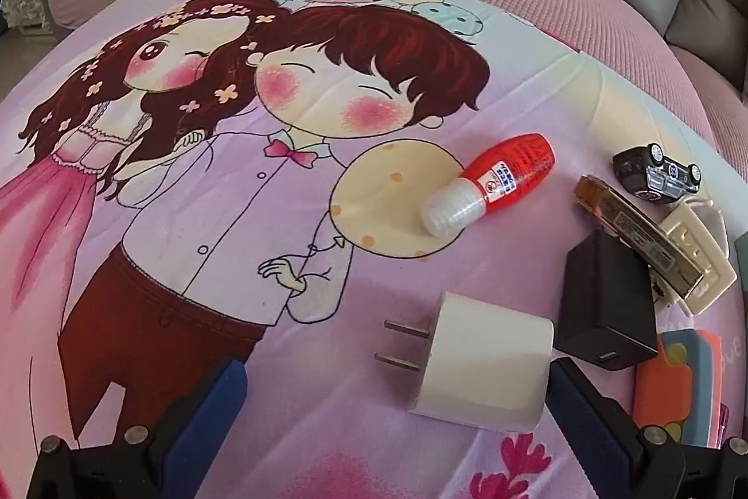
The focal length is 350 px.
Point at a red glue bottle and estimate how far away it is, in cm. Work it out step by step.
Pixel: (510, 169)
Edge pixels: (472, 162), (502, 207)
Span in the image = √((502 − 472)² + (207 − 162)²) = 54 px
True span ≈ 2.4 cm
Depth = focal length × true span ÷ span in the image = 350 × 2.4 ÷ 54 = 15.6 cm
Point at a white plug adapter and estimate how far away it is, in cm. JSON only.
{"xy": [484, 368], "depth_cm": 10.4}
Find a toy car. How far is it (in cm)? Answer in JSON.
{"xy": [647, 174], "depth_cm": 16.4}
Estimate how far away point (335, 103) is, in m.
0.169
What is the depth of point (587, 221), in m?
0.166
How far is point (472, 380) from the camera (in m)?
0.103
